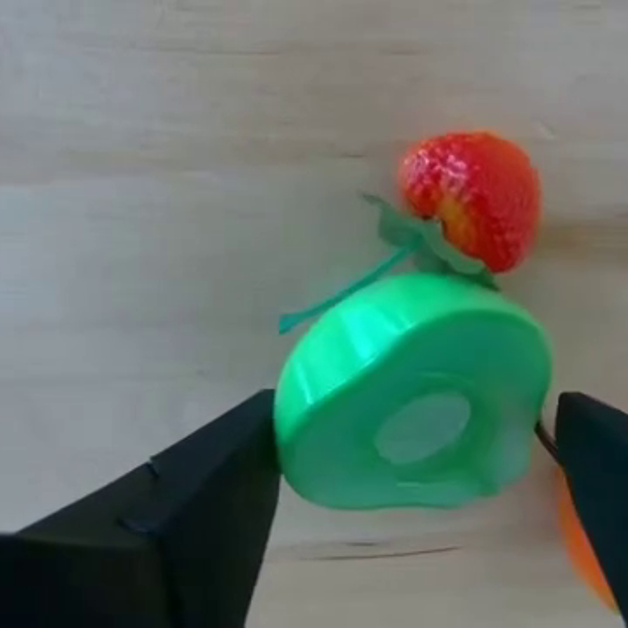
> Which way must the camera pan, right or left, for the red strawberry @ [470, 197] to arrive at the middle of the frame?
Right
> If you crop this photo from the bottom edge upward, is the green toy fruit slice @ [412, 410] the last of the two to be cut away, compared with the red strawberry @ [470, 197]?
No
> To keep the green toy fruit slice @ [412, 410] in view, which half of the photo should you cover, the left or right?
Left
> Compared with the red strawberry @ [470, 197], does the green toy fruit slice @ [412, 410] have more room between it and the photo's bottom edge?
No
